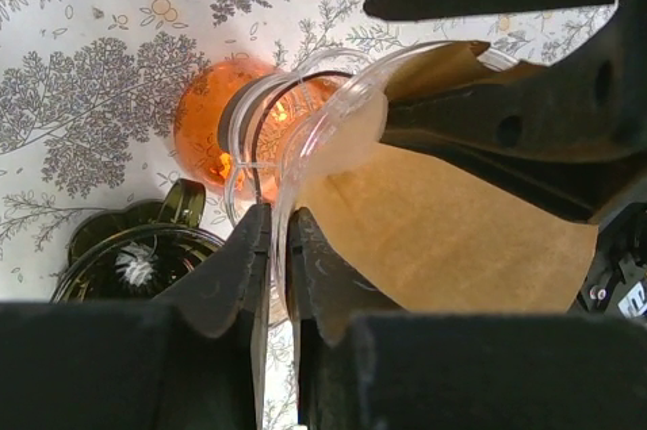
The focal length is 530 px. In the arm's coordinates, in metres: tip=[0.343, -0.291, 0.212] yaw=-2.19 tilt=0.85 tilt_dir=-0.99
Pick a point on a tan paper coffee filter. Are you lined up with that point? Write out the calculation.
Tan paper coffee filter: pixel (444, 241)
Going straight down, the gripper lands at: (279, 216)
Offset right in the image ~ 0.051 m
Offset up in the image ~ -0.010 m
Image right, in the arm's axes = (cos(yaw), sin(yaw)) = (cos(-2.19), sin(-2.19)) = (-0.580, -0.814)
Image up, in the arm's axes = (-sin(yaw), cos(yaw)) = (0.814, -0.580)
Move = offset right * image right + offset up * image up = 0.051 * (-0.580, -0.814) + (-0.010) * (0.814, -0.580) = (-0.038, -0.036) m
New position = tip + move = (0.343, -0.291) + (-0.038, -0.036) = (0.305, -0.327) m
Distance to move = sqrt((-0.038)**2 + (-0.036)**2) = 0.052 m
Lined up (within 0.02 m)? 0.052 >= 0.02, so no
